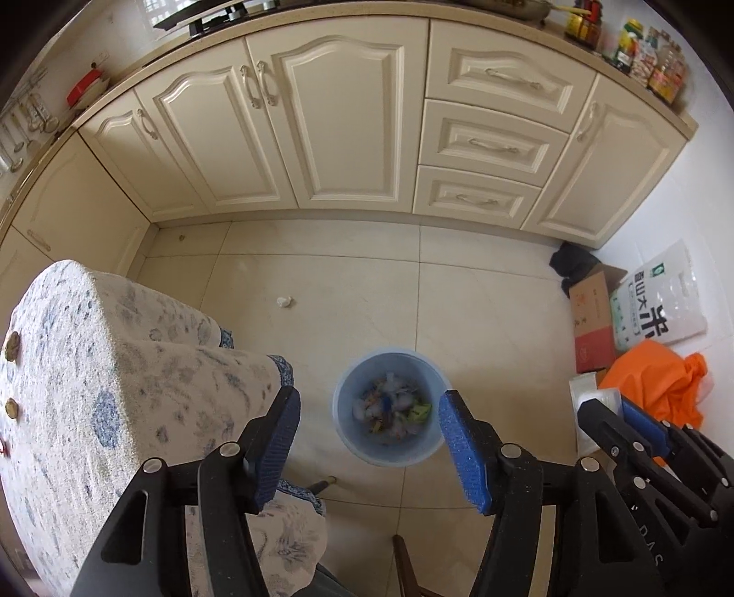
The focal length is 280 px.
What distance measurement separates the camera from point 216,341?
405 mm

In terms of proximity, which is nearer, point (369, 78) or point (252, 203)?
point (369, 78)

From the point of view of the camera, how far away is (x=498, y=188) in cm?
73.9

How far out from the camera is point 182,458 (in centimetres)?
14.7

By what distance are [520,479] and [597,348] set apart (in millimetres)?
936

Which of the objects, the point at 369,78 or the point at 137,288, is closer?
the point at 137,288

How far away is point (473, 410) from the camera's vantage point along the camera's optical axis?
77.3 centimetres

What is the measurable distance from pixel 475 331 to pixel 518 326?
0.161 m

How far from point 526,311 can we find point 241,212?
1.134m

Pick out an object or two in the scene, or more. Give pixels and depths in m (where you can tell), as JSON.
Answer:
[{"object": "blue bin", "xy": [389, 409], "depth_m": 0.723}, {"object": "cloth-covered counter", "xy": [92, 368]}, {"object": "small white scrap", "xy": [285, 302], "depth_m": 0.900}]

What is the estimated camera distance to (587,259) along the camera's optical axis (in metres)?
0.832

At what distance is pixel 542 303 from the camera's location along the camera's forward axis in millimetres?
881

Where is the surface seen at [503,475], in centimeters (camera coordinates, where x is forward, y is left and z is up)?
(6.8, -4.0, -4.5)

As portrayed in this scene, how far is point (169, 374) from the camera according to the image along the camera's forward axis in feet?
0.572

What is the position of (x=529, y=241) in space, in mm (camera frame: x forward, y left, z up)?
(967, -639, 315)

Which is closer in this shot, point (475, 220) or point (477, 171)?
point (477, 171)

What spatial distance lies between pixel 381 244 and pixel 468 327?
41.2cm

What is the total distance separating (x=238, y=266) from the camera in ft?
3.205
